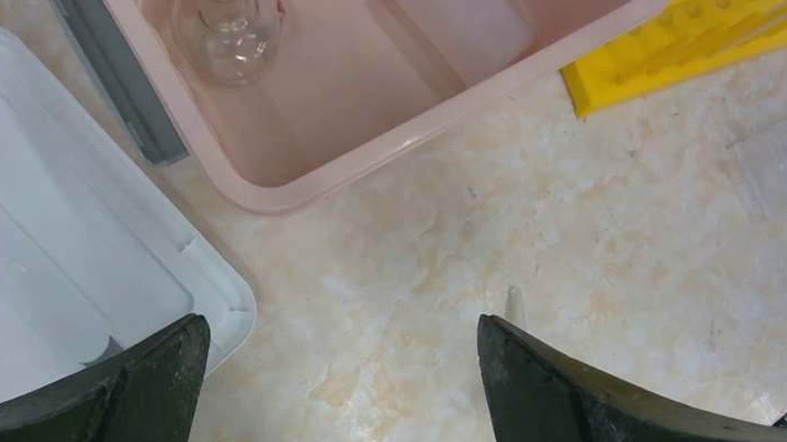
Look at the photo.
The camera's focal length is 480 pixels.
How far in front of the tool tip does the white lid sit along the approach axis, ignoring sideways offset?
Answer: Approx. 13.9 cm
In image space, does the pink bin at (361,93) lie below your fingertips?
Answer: No
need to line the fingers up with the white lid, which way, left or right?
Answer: Left
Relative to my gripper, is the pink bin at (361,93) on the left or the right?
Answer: Right
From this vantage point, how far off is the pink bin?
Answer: Approx. 38.0 cm
